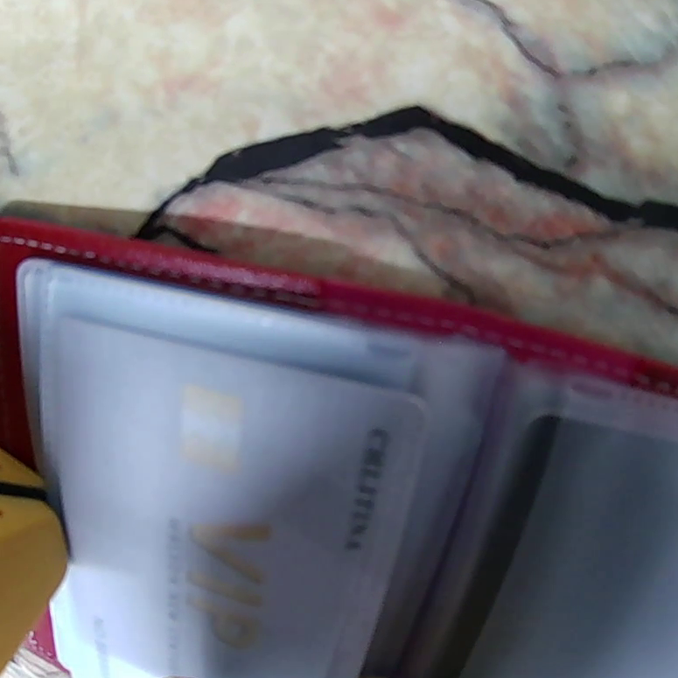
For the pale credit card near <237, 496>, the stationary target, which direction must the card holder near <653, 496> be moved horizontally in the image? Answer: left
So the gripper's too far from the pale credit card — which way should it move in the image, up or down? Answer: up
